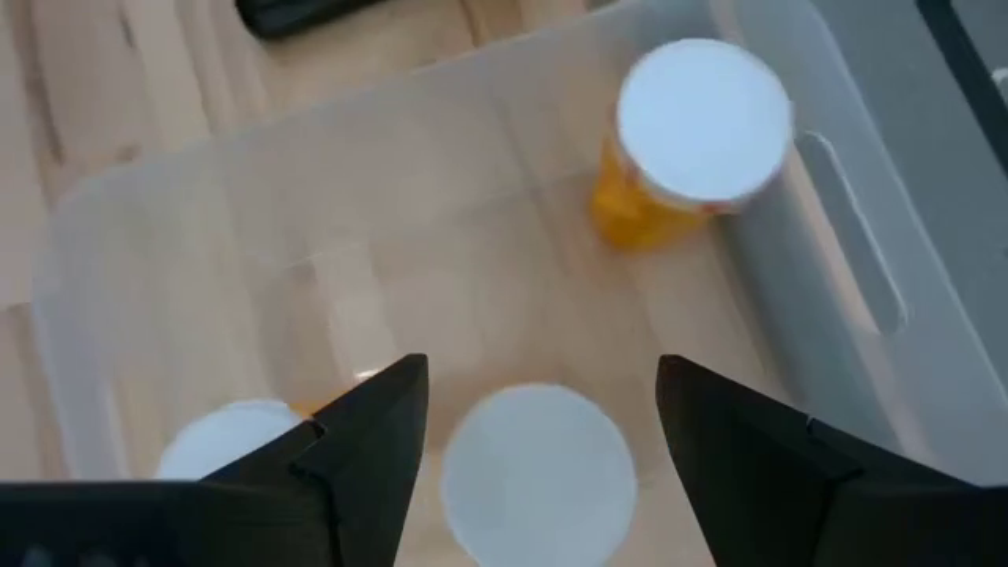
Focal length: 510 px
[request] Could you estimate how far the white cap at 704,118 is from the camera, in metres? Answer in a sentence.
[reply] The white cap at 704,118 has a depth from the camera of 0.128 metres.
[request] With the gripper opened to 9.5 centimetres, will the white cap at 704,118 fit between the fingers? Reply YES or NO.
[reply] YES
